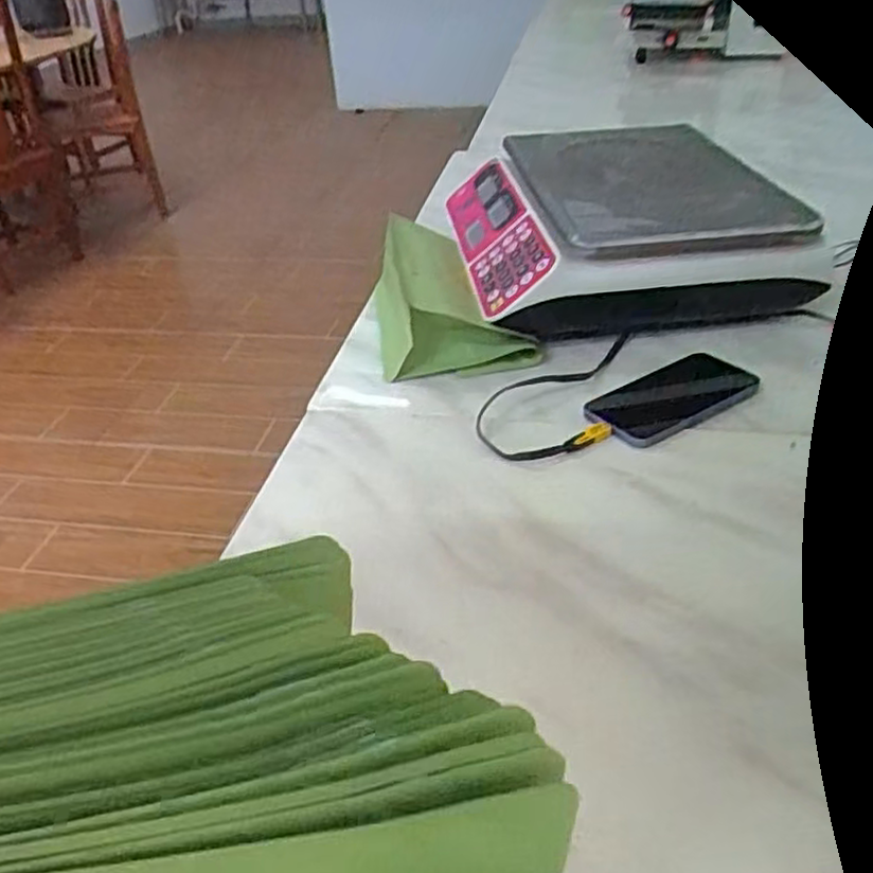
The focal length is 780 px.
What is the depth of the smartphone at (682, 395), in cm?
66.7
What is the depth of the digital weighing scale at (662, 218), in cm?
86.0
